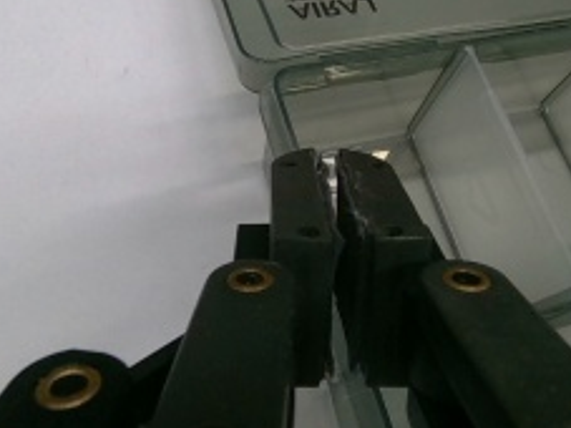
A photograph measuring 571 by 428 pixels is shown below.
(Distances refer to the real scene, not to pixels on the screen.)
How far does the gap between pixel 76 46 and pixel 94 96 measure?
0.75 inches

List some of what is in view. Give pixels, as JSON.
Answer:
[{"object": "thin tray wall", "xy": [350, 426]}]

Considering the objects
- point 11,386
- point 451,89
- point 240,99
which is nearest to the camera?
point 11,386

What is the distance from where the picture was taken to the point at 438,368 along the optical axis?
71 mm

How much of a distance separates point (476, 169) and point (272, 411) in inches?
3.95

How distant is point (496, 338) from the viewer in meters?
0.063

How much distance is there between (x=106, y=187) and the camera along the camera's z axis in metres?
0.148

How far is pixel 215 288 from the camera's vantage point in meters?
0.074

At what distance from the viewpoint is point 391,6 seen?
0.176 m

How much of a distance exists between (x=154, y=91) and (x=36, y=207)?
0.047 m

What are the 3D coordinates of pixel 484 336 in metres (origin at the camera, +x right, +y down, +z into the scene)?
(0.023, 0.014, 0.063)

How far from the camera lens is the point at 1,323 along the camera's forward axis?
0.432ft

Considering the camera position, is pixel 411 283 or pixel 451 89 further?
pixel 451 89

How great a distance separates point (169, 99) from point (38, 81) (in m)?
0.038

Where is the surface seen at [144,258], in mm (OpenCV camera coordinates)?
(-36, 11, 142)

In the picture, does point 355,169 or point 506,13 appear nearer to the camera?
point 355,169

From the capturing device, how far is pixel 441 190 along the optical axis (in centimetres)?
15.4

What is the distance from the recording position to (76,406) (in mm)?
58
